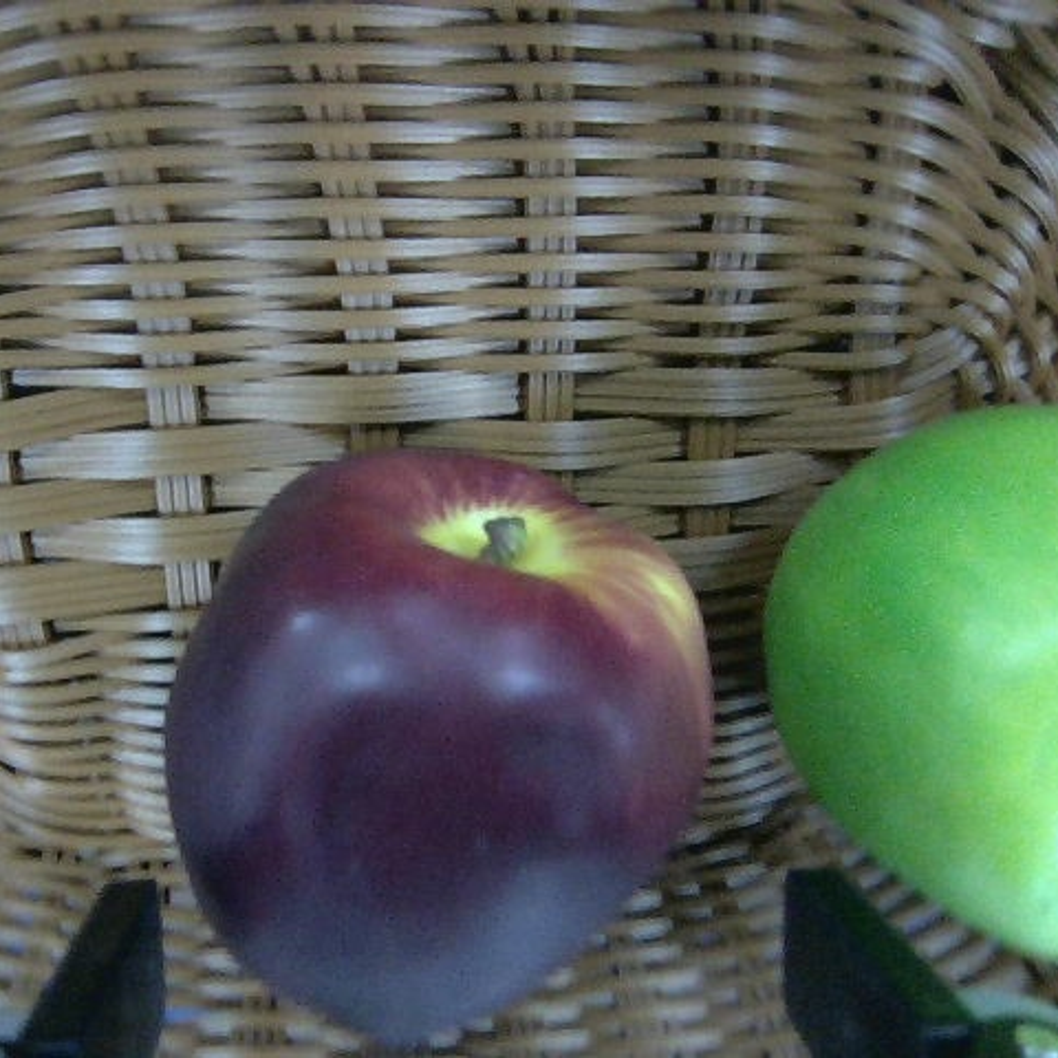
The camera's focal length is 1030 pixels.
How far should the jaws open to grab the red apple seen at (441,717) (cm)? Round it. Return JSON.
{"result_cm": 7}
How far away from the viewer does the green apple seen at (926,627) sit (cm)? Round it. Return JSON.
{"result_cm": 14}
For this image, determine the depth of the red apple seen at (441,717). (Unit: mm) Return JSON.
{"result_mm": 123}
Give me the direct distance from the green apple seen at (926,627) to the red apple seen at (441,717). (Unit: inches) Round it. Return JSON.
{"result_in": 3}
